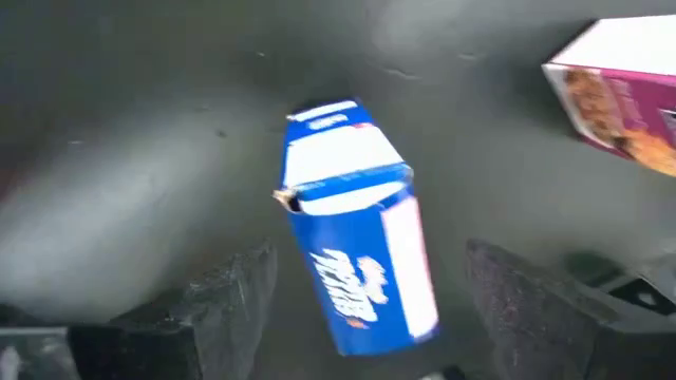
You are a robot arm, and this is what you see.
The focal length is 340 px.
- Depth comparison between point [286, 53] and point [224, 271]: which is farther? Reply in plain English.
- Point [286, 53], it's more distant.
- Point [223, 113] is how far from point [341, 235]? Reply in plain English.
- My estimate is 13.8 centimeters.
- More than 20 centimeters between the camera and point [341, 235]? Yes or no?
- no
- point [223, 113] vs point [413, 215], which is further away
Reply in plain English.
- Point [223, 113], by depth.
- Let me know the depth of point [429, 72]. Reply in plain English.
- That's 20.7 centimeters.
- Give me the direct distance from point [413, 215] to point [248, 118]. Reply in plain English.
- Estimated: 13.9 centimeters.
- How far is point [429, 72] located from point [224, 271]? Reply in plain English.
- That's roughly 17.7 centimeters.
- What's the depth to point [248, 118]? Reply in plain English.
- About 20.6 centimeters from the camera.
